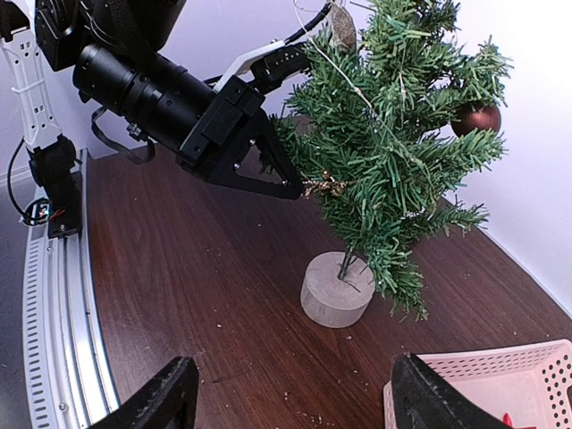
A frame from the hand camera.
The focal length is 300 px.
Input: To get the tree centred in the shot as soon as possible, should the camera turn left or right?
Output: right
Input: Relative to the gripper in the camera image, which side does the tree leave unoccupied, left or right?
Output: left
